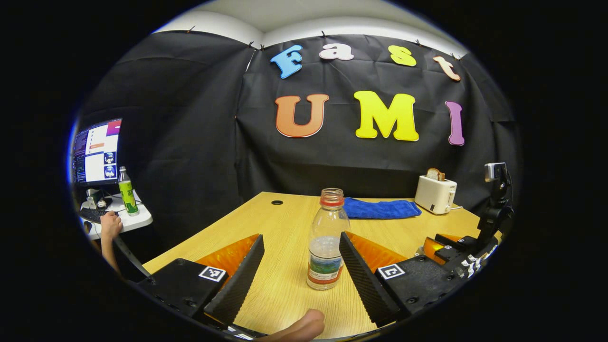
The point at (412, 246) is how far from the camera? Approx. 27.4 cm.
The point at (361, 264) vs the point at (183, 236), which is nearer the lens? The point at (361, 264).
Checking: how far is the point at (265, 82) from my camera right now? Approx. 75.9 cm.
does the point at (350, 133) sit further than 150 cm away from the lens No.
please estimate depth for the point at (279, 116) Approx. 75.2 cm.
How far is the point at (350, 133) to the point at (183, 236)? Approx. 104.8 cm.
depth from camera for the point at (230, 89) Approx. 69.6 cm.
